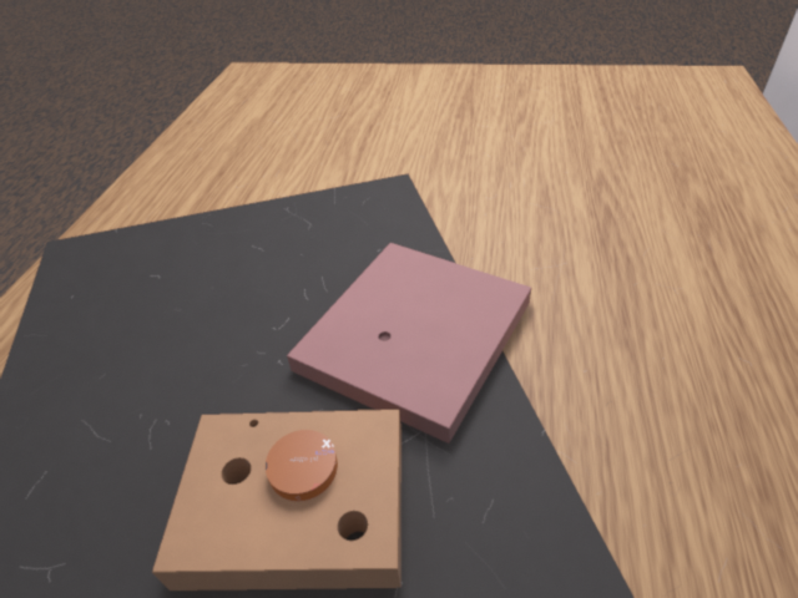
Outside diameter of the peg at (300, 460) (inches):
1.7
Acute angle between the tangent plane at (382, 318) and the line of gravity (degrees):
90
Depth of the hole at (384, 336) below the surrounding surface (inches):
0.2
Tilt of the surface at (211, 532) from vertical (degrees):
90
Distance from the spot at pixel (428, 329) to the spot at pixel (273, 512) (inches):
7.2
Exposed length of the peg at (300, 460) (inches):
0.4
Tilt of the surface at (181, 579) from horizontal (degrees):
90
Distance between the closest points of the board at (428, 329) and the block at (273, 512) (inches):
0.3
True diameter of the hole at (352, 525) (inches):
0.7
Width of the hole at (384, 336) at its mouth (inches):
0.4
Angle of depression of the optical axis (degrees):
44
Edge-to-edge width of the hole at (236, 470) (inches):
0.8
